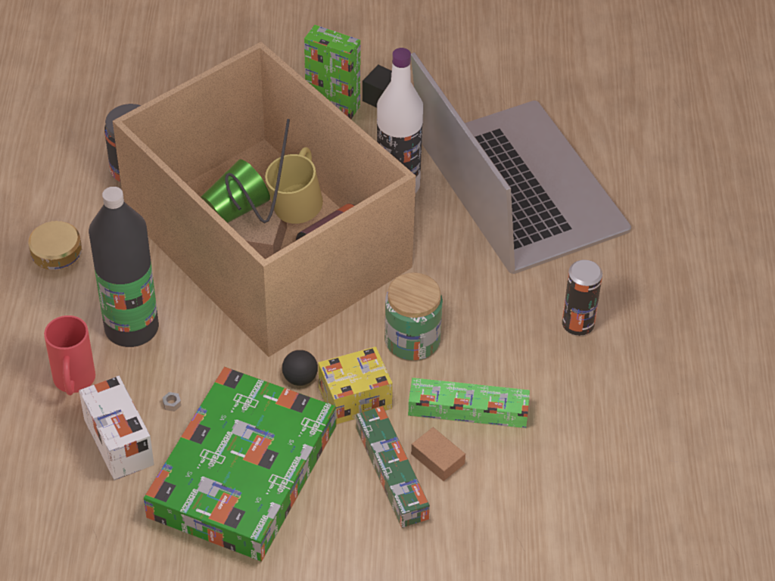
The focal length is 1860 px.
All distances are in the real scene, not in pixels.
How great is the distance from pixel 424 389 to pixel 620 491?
337mm

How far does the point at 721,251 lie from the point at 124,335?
100.3cm

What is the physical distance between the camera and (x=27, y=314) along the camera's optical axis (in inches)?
118.56

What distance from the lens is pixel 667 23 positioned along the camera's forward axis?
137.40 inches

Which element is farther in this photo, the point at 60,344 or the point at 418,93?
the point at 418,93

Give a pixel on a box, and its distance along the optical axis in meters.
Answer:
(355,383), 2.846 meters

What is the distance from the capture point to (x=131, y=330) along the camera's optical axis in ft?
9.640

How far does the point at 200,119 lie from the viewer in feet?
10.233

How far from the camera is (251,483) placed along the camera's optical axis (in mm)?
2740

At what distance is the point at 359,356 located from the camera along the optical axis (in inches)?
113.39

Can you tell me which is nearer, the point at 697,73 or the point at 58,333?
the point at 58,333

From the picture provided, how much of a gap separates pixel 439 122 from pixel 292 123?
0.252 m

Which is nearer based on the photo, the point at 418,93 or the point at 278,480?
the point at 278,480

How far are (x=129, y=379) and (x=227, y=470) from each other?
274 millimetres

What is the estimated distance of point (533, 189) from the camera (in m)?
3.191

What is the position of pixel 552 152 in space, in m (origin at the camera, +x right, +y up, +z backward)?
(0.288, 0.241, -3.249)

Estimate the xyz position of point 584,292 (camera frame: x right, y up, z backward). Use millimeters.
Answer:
(309, -3, -2911)

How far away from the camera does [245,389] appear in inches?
112.29
